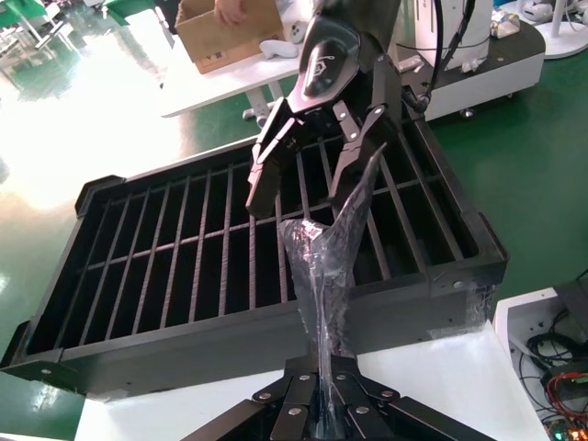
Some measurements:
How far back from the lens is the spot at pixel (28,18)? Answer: Roughly 212.3 in.
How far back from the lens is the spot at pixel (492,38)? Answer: Roughly 66.7 in.
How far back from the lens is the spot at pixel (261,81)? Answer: Roughly 42.8 in.
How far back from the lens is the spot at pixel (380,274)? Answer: Roughly 16.3 in.
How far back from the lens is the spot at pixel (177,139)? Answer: Roughly 100.8 in.
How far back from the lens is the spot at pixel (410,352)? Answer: Roughly 18.0 in.
